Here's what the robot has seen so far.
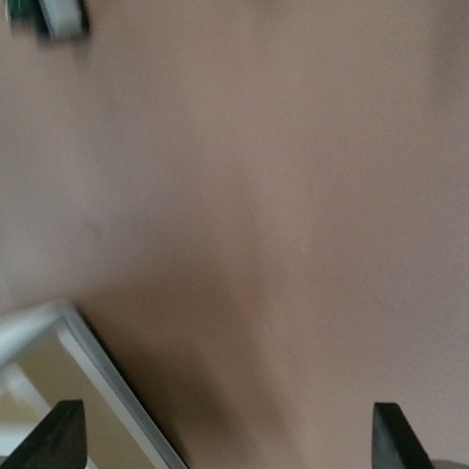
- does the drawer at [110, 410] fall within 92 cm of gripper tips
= Yes
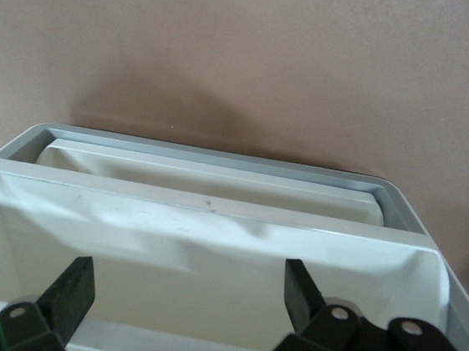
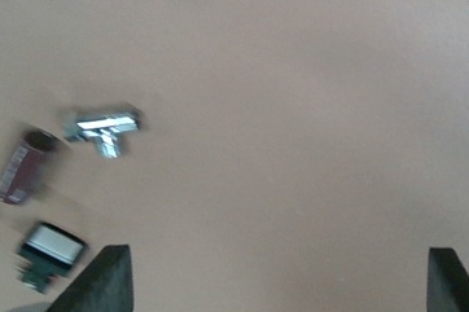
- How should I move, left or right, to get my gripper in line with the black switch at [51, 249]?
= left
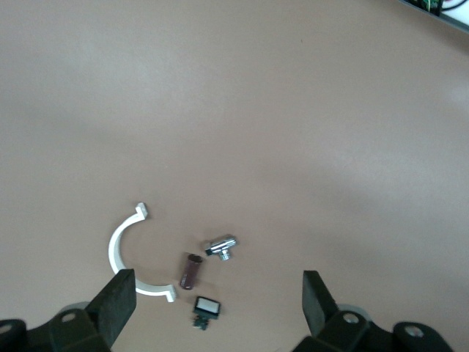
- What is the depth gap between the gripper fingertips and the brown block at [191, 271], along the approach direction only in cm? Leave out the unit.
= 35.9
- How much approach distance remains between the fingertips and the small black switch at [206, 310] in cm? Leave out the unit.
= 36.0
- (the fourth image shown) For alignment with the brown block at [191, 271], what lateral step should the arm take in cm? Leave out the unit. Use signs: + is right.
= -7.5
